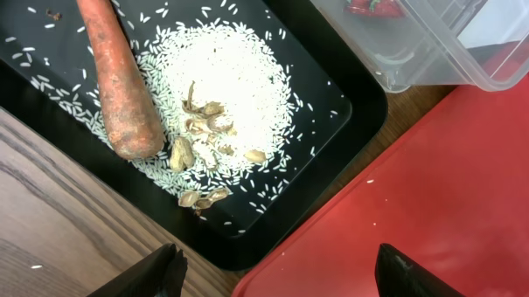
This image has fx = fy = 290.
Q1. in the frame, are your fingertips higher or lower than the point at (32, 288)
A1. higher

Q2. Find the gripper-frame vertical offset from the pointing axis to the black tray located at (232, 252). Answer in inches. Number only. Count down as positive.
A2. 4.0

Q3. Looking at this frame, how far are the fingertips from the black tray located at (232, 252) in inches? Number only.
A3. 6.0

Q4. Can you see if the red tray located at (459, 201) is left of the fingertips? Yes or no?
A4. no

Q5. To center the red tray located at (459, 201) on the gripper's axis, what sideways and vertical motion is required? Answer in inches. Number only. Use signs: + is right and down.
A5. (7.6, 4.0)

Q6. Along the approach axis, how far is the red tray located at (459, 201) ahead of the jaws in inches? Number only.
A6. 7.1

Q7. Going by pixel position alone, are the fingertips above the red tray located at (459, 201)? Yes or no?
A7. no

